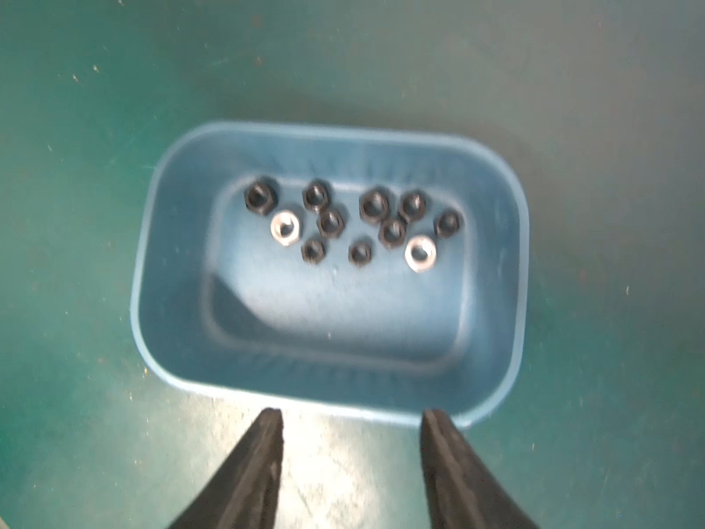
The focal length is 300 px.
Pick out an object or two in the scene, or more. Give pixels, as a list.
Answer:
- box (326,385)

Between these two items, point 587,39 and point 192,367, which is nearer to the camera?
point 192,367

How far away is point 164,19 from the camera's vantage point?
0.927 feet

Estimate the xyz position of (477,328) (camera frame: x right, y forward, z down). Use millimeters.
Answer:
(97, 236, 46)

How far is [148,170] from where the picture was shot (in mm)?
270

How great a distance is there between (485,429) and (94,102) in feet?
1.467

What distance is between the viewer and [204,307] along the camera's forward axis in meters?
0.247

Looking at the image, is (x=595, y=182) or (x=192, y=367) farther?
(x=595, y=182)

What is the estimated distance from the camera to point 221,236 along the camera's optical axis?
254 mm

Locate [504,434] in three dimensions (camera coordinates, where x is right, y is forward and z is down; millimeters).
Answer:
(117, 236, 122)

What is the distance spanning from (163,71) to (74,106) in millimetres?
96

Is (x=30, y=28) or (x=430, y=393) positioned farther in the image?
(x=30, y=28)

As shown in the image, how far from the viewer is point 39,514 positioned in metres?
0.247

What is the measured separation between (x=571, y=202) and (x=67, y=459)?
0.472m

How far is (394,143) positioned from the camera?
0.195 m

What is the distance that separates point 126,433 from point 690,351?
45.7 cm

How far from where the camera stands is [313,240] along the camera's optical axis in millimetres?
245

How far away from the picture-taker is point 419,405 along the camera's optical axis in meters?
0.195
